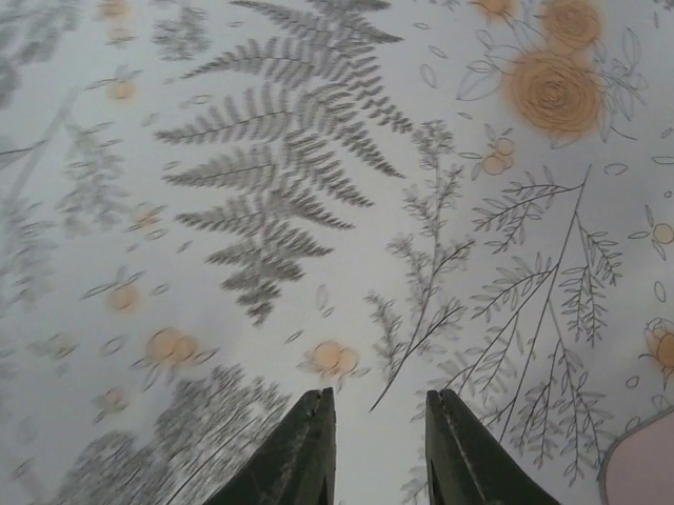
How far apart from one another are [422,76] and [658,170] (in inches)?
4.42

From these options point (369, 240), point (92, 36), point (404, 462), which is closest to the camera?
point (404, 462)

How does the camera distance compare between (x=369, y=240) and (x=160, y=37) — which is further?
(x=160, y=37)

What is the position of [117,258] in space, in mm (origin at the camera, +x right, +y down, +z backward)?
(-83, 2, -180)

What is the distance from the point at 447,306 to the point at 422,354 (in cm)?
2.1

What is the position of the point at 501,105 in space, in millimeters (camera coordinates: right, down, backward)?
(73, -65, -196)

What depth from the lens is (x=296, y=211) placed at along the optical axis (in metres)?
0.184

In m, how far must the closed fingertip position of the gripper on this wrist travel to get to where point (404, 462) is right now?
0.079

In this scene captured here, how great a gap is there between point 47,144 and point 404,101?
5.81 inches

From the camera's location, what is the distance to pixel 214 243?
0.181m

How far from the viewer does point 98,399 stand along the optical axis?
0.167m

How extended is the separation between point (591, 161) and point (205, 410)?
0.186 metres

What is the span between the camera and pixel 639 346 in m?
0.171

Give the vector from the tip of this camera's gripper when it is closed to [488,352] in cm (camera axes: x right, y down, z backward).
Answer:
(4.9, 0.4, -7.6)

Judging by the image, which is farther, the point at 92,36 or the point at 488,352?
the point at 92,36

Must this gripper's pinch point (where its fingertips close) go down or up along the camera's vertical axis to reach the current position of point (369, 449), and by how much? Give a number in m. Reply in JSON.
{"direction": "down", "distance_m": 0.036}

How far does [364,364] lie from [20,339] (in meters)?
0.125

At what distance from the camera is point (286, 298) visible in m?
0.176

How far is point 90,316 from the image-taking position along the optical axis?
17.4 centimetres

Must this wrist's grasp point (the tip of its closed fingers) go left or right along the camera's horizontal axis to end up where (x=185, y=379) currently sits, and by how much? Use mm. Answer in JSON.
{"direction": "left", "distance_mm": 63}

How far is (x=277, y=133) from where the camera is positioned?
19.3cm

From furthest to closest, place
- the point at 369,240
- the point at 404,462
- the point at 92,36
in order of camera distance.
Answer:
the point at 92,36 → the point at 369,240 → the point at 404,462

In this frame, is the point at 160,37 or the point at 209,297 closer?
the point at 209,297

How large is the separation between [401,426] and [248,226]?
0.096 m

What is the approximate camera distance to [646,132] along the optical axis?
0.635 ft

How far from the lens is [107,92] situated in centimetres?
19.7

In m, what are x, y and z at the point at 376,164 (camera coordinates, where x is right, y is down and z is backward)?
(0.017, -0.037, -0.189)
